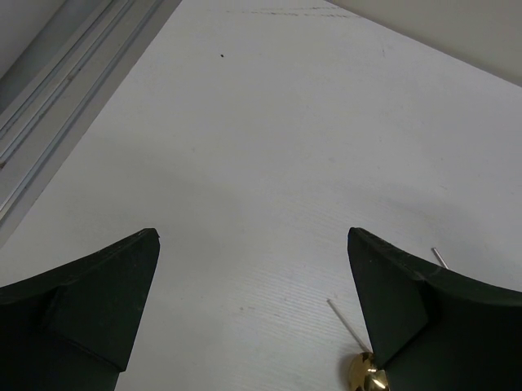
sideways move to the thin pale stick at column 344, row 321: right 3.2 in
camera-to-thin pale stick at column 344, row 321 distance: 11.4 in
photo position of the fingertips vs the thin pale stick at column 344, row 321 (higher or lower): higher
